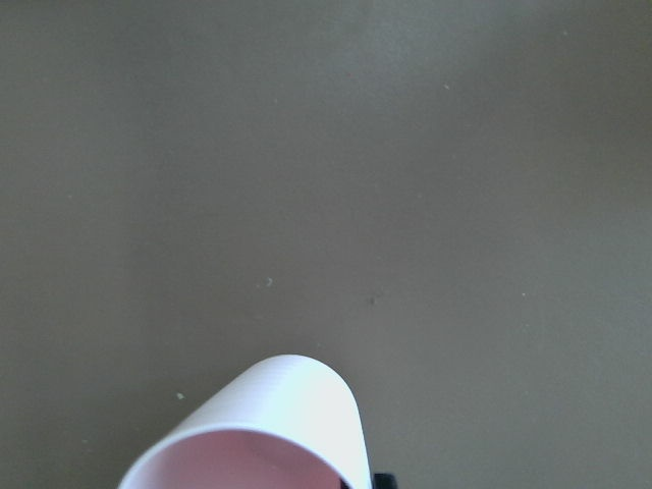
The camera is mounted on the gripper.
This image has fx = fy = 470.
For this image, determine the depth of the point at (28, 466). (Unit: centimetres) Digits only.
22.4
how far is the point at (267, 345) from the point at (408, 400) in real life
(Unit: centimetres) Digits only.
7.0
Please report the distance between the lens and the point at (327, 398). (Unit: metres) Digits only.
0.181
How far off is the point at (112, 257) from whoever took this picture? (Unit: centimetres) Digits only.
22.3
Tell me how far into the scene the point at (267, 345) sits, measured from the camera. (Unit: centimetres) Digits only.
22.1
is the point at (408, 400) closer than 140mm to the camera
no
